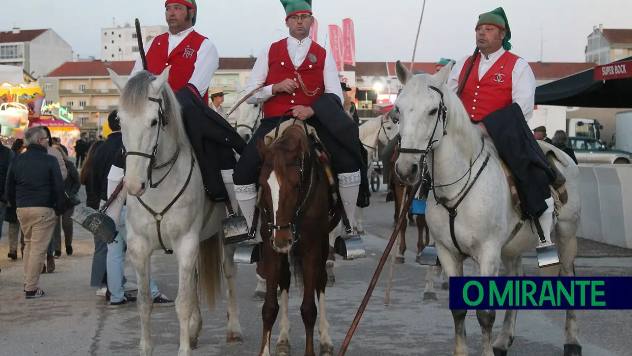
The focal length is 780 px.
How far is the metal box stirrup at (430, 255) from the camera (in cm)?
733.6
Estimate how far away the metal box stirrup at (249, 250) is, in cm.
689.8
